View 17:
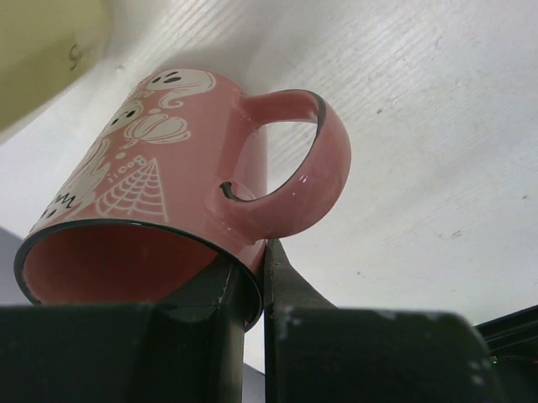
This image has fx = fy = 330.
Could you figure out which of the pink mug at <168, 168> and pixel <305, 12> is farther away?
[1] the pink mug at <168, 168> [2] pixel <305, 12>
2
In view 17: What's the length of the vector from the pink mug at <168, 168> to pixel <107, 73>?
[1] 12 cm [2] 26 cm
1
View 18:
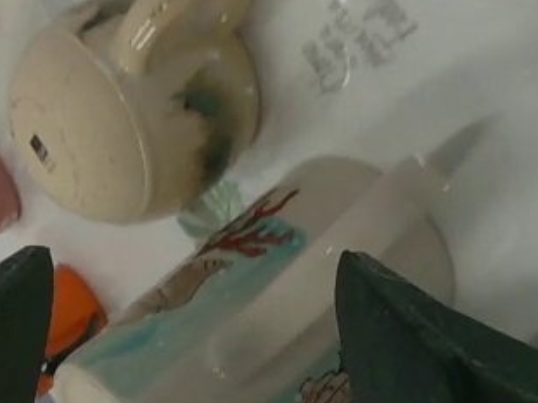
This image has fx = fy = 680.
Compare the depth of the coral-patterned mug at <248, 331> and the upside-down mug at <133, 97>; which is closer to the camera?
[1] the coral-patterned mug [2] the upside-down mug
1
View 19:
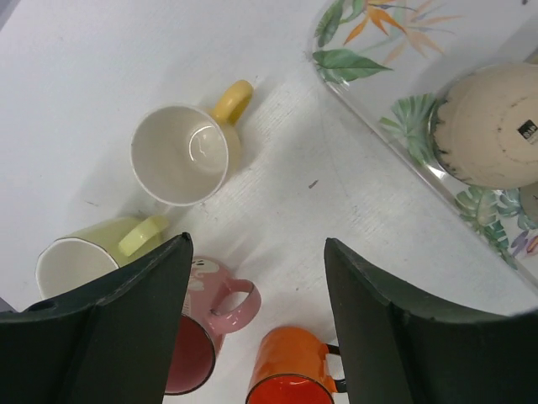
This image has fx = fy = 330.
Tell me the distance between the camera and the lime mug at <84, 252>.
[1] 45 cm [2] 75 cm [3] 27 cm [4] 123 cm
3
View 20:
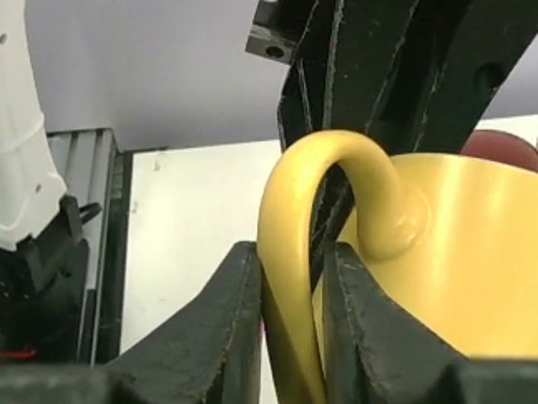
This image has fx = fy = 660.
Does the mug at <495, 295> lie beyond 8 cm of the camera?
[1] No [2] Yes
2
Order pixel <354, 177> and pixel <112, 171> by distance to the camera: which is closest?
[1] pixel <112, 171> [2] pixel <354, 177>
2
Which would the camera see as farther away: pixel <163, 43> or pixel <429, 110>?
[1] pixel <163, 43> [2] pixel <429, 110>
1
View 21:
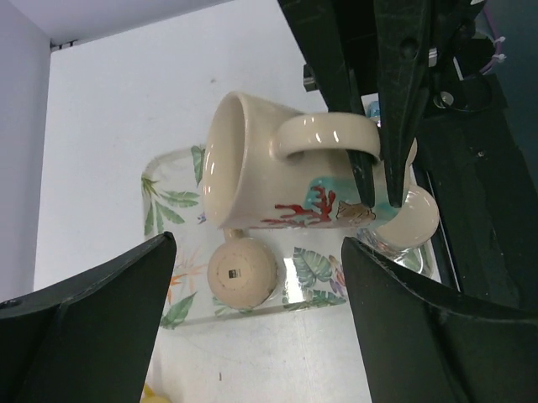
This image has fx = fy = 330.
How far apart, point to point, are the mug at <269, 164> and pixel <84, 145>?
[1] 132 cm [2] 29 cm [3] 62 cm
3
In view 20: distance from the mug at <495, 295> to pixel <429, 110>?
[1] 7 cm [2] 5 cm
2
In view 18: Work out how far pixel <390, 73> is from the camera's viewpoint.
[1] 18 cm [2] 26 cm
2
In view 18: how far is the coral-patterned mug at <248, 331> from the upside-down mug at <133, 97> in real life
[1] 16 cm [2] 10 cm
2
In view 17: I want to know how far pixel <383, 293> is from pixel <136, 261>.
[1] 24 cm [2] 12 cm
1
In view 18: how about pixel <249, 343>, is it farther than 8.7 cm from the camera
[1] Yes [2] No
1
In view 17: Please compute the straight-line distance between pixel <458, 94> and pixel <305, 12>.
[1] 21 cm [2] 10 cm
2
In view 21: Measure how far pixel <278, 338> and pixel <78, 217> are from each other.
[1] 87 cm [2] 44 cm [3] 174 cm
2
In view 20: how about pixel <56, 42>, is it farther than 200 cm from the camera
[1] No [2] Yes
1
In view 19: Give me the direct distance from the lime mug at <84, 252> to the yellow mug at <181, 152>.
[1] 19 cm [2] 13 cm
2
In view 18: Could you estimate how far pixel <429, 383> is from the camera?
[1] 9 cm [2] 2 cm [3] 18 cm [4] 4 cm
1
